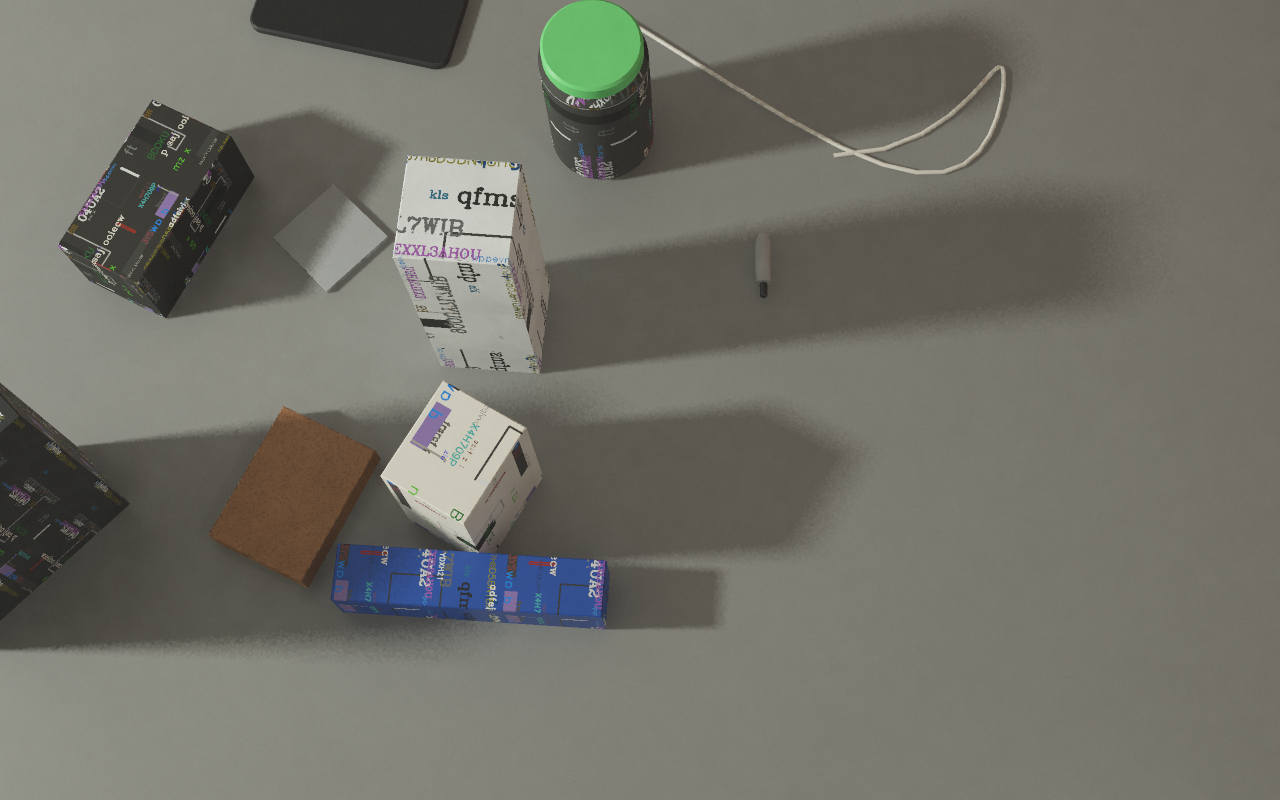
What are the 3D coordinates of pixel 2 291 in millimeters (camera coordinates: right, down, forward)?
(-474, -81, 1318)

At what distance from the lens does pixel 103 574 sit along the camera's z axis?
1.248m

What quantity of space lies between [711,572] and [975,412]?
0.725 ft

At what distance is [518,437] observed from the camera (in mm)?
1141

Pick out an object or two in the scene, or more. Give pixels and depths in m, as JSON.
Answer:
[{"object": "box", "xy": [158, 208], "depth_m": 1.258}]

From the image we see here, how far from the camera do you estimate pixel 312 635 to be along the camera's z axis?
1.229m

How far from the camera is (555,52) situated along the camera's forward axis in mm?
1203

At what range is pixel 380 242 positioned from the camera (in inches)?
51.71

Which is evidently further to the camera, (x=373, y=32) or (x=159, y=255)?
(x=373, y=32)

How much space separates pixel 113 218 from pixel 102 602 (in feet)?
0.890

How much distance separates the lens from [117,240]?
125.1 centimetres

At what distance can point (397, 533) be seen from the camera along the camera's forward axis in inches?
49.19

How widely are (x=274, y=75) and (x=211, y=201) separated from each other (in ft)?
0.437

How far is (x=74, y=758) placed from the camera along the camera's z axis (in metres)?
1.209

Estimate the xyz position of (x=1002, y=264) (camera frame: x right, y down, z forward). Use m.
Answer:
(0.265, -0.099, 1.294)

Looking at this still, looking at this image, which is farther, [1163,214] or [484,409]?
[1163,214]

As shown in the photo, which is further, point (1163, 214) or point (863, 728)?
point (1163, 214)

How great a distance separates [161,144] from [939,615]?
64.4cm
